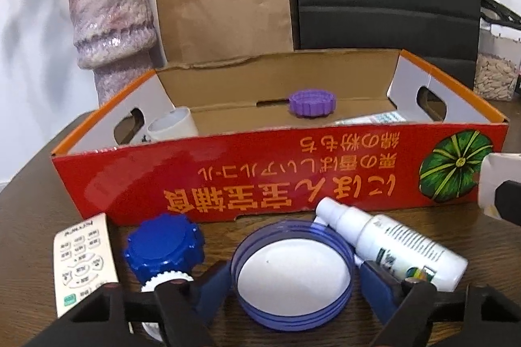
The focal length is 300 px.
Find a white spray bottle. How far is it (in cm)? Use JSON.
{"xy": [390, 242], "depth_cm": 15.5}
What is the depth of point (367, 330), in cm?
14.0
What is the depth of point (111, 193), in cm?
18.7
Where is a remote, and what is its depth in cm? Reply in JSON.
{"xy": [84, 262], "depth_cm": 15.6}
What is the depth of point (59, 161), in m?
0.17
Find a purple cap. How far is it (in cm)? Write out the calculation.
Position in the image: (311, 103)
Opposite edges: (287, 103), (336, 103)
Size in pixels = 336 - 287 = 49 px
Real size ≈ 5.6 cm
Distance = focal length × real size / size in pixels = 300 × 5.6 / 49 = 34.3 cm
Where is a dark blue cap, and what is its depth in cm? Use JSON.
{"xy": [162, 244], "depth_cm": 17.2}
